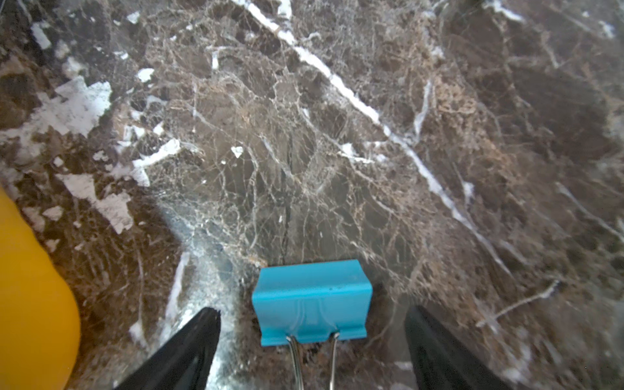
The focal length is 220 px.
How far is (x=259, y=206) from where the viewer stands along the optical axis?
0.394ft

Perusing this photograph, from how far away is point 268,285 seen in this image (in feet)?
0.319

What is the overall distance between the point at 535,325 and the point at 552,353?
0.048ft

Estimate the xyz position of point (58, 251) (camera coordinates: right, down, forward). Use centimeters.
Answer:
(-13.1, 2.7, 11.4)

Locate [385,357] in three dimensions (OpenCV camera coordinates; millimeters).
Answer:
(39, 76, 111)

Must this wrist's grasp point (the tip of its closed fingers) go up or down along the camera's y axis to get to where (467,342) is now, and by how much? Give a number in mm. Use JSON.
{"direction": "down", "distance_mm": 20}

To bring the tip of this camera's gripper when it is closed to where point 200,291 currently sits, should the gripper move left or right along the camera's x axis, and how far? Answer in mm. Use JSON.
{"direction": "left", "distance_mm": 57}

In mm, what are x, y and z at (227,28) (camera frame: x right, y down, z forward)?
(-51, -97, 135)

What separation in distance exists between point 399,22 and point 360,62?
38 mm

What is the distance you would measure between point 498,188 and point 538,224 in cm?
2.8

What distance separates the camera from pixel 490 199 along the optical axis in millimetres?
124

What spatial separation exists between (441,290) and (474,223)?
3.9 centimetres

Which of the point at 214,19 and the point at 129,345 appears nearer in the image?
the point at 129,345

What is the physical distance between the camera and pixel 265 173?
0.403 ft

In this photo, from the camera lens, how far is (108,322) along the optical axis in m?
0.110

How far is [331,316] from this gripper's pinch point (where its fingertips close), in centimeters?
1.0

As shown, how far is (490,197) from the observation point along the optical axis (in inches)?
4.90

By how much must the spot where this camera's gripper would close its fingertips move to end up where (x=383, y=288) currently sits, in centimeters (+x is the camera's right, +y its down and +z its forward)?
(3.9, -0.5, 2.1)

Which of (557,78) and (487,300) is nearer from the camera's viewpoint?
(487,300)

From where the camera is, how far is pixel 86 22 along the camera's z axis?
0.134 m

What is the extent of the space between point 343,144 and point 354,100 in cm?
2.6

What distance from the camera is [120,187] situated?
12.0 cm

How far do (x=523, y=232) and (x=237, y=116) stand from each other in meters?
0.173

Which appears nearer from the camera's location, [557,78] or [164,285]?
[164,285]

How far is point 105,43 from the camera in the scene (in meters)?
0.132
